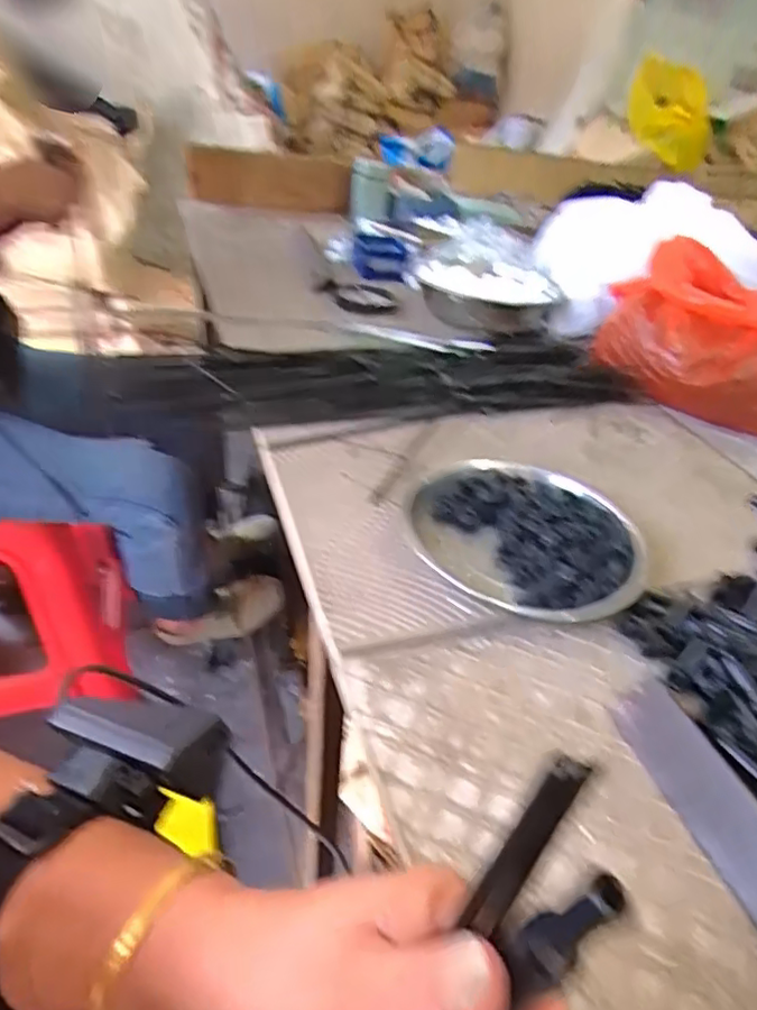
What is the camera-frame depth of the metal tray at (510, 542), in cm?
50.9
